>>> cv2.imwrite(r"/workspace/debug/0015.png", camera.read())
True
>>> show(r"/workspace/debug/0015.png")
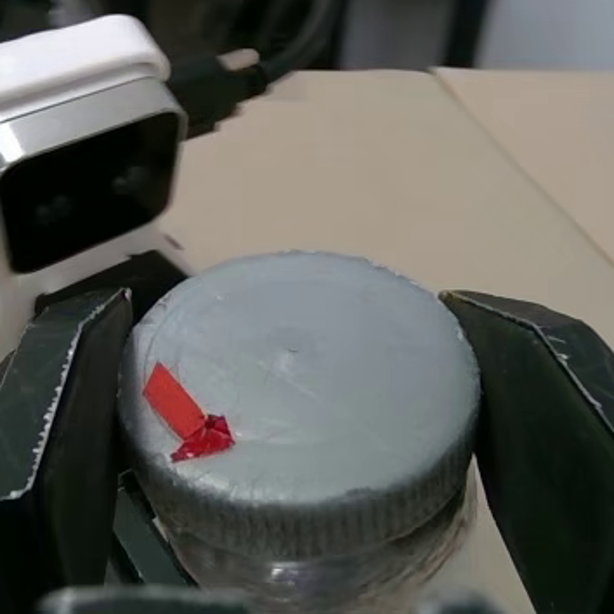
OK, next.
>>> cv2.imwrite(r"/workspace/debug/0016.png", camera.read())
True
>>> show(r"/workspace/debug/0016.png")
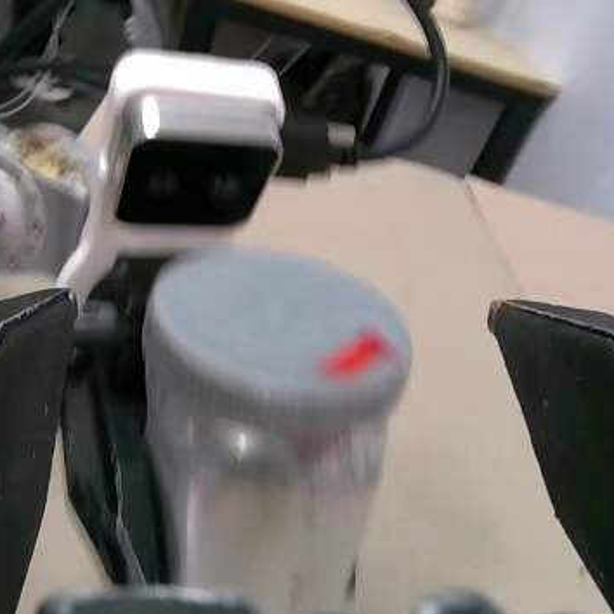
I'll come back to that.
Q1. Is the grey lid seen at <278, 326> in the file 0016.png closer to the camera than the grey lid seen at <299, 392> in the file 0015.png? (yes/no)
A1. no

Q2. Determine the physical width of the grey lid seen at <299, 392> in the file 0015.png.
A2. 44 mm

